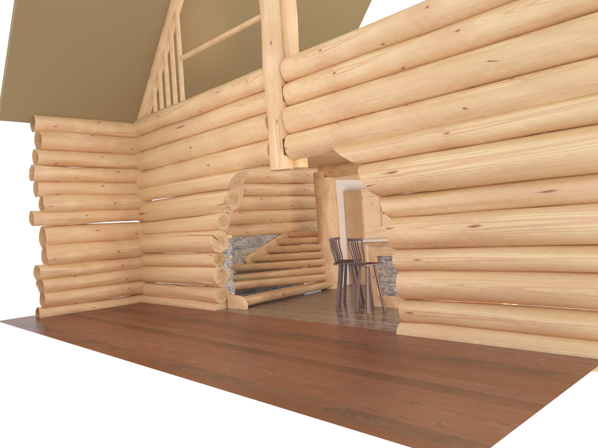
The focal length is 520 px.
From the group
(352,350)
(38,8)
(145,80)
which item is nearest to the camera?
(352,350)

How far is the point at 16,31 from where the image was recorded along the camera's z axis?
9970mm

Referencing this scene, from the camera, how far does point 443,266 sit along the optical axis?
22.2ft

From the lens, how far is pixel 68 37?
34.8ft

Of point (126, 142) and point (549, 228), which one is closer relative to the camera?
point (549, 228)

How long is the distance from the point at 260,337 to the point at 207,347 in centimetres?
84

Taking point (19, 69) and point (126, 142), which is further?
point (126, 142)

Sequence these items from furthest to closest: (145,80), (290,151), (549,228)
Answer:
(145,80)
(290,151)
(549,228)

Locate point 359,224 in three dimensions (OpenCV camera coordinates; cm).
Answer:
(153, 2, 1308)

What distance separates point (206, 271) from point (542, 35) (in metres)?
7.38

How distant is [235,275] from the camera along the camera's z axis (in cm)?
1184

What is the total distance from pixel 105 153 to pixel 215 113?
3487mm

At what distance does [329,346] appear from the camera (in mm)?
6786

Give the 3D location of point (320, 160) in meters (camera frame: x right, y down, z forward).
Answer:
(0.48, -1.43, 11.68)

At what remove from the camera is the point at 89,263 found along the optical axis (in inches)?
467

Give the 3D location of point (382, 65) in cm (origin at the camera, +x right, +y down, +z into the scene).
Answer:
(120, -227, 740)

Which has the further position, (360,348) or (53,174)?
(53,174)

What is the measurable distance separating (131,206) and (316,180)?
456cm

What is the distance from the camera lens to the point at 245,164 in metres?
9.71

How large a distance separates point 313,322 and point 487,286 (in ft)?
10.3

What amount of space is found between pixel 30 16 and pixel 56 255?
4.88 metres

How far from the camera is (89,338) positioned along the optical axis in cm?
842

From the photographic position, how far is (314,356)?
20.8ft
